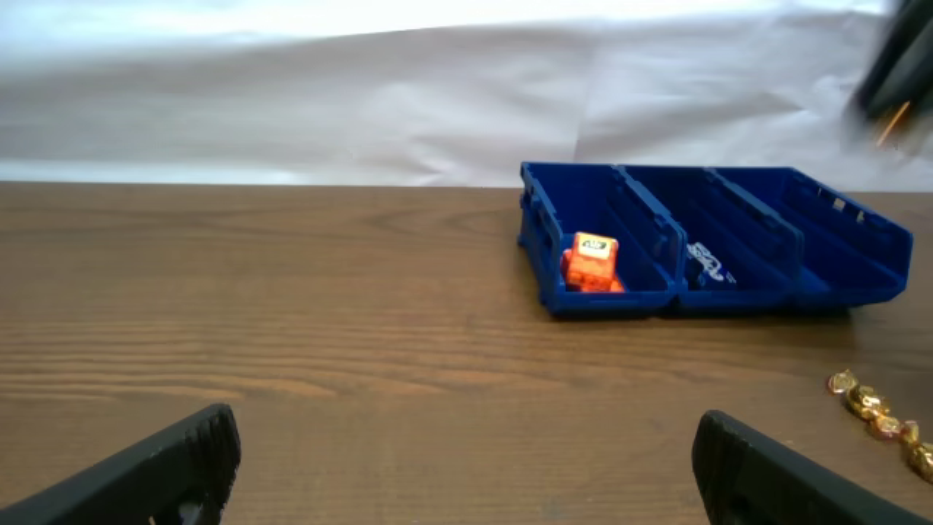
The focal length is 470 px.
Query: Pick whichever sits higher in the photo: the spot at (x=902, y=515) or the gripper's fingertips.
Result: the gripper's fingertips
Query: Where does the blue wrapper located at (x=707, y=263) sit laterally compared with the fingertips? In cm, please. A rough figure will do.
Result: right 20
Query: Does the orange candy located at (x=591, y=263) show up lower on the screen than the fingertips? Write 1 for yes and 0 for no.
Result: 0
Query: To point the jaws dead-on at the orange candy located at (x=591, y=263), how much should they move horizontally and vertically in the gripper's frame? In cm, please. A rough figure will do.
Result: right 9, then down 10
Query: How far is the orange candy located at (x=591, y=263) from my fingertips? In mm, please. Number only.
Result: 314
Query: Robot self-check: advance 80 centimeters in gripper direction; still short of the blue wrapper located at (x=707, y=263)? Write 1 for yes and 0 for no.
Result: 0
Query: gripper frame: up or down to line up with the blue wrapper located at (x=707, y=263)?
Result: down
